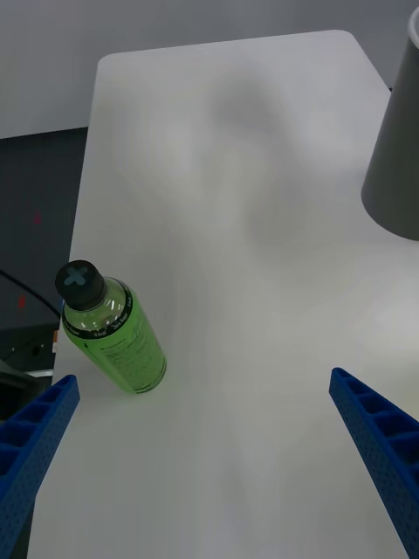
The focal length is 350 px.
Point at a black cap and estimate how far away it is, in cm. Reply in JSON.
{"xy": [78, 284], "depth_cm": 23.2}
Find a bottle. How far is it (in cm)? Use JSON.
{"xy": [109, 323], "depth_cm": 25.9}
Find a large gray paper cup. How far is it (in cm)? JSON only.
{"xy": [390, 189], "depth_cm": 45.0}
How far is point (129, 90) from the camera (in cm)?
72.7
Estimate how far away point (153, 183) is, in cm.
57.2
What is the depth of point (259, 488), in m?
0.339
